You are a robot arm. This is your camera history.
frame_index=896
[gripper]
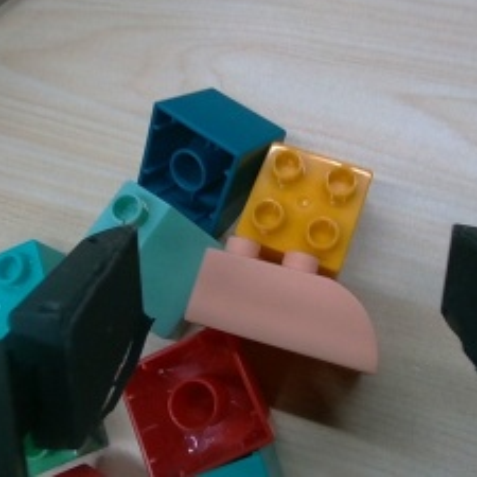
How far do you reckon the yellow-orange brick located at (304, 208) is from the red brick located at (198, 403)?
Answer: 6.0cm.
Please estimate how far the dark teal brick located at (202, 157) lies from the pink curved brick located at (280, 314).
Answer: 5.3cm.
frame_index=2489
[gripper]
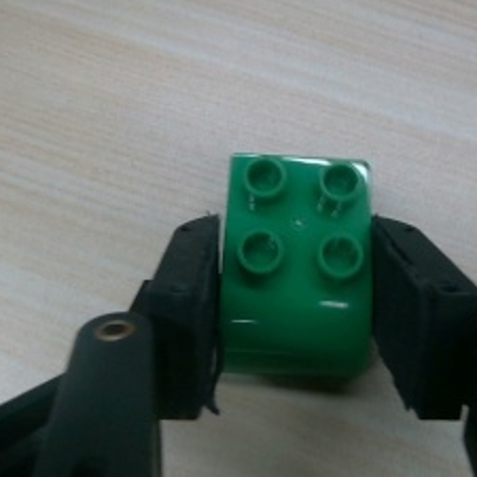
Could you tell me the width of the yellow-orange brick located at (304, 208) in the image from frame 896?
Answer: 3.1cm.
